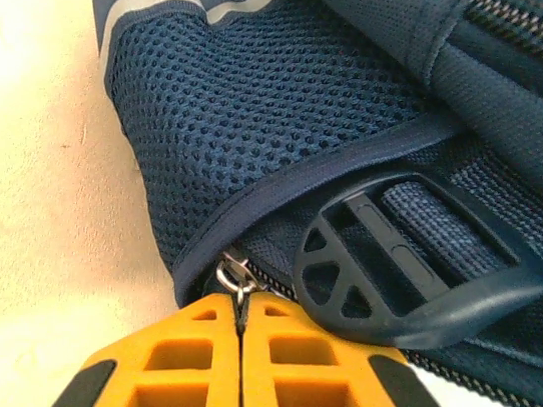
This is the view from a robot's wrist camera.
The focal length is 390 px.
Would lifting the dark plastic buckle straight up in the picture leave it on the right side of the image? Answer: yes
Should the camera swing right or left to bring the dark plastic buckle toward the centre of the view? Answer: right
